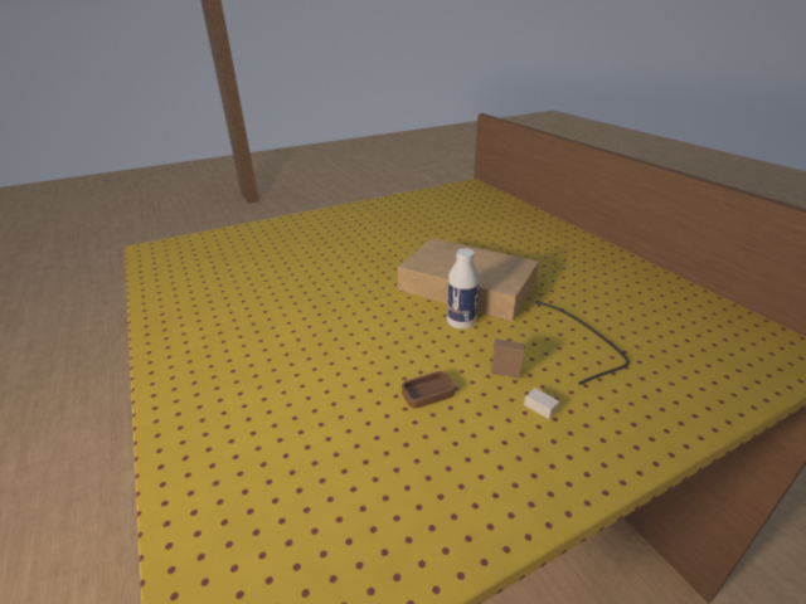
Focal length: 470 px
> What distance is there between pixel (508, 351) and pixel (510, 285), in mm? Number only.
201
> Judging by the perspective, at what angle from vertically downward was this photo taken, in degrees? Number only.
57
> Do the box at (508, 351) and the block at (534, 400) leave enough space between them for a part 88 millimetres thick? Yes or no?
no
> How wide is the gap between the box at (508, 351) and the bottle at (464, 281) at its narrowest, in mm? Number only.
114
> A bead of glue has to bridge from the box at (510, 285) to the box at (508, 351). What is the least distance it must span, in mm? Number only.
140
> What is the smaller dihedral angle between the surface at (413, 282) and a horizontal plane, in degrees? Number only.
90
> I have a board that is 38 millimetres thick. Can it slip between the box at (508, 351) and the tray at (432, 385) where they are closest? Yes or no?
yes
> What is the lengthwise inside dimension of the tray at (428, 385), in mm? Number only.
70
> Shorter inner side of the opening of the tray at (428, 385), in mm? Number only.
40
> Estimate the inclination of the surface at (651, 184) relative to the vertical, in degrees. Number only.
0
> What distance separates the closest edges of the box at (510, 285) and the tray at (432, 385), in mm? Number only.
207
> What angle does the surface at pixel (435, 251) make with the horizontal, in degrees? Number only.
0
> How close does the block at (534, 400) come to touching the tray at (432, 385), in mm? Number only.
106
